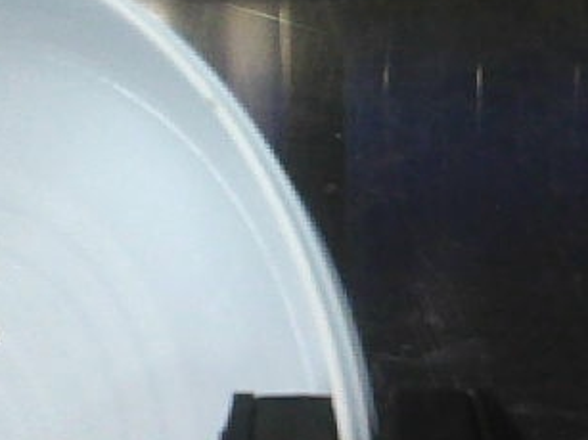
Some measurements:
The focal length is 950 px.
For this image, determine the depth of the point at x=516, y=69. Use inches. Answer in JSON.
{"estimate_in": 16.3}
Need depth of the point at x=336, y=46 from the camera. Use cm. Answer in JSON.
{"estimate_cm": 44.8}
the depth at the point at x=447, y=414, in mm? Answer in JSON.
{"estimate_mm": 103}
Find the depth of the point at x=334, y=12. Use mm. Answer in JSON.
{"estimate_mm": 465}
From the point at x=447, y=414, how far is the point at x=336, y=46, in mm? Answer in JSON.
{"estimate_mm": 360}
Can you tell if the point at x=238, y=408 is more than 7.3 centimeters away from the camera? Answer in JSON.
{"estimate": true}
